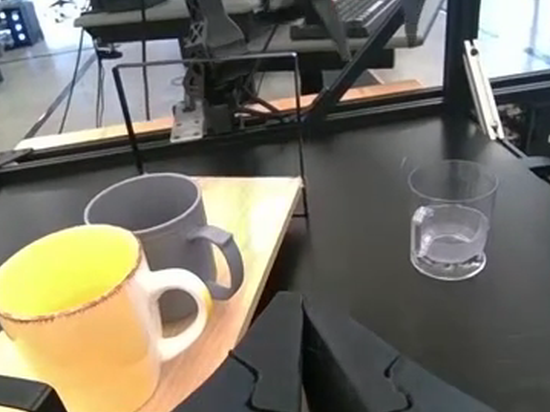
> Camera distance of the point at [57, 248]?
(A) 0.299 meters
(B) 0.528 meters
(A) 0.299 meters
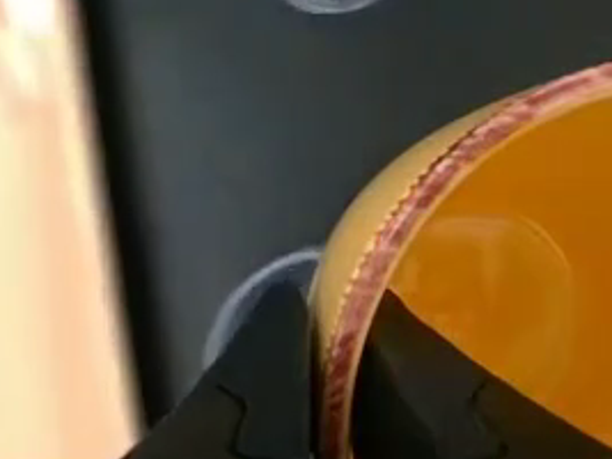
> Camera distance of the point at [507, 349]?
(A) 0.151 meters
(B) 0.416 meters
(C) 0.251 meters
(A) 0.151 meters
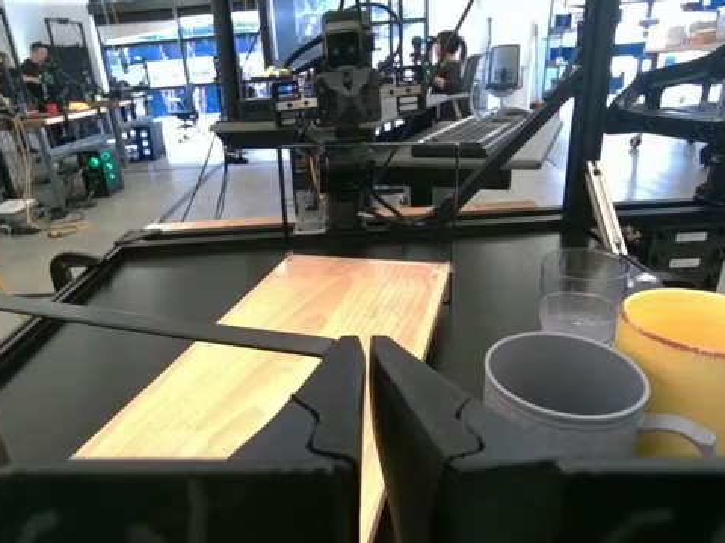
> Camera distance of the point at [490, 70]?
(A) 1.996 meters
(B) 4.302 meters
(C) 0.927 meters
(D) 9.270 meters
(B) 4.302 meters
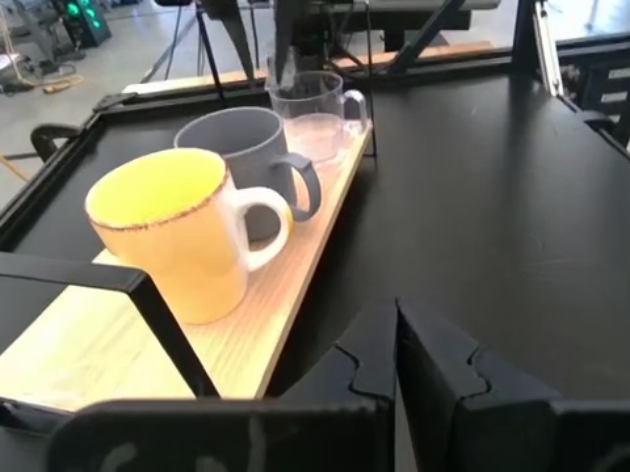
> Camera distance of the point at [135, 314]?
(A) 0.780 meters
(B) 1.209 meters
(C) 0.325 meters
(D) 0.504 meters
(C) 0.325 meters
